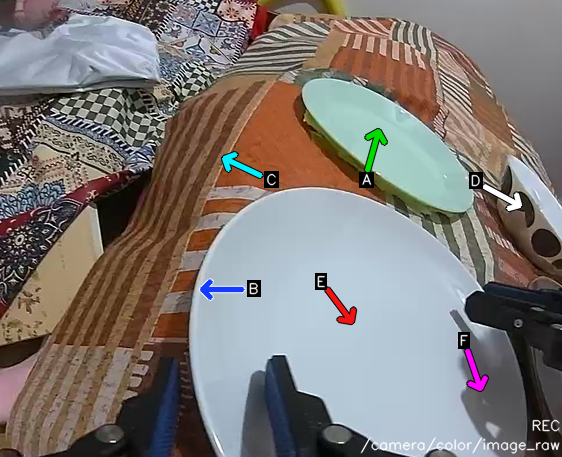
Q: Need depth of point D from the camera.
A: 28.7 cm
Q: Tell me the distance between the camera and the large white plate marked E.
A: 16.4 cm
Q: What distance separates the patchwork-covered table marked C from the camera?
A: 22.9 cm
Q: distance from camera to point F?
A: 16.8 cm
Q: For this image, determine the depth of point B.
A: 12.0 cm
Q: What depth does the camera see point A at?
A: 33.6 cm
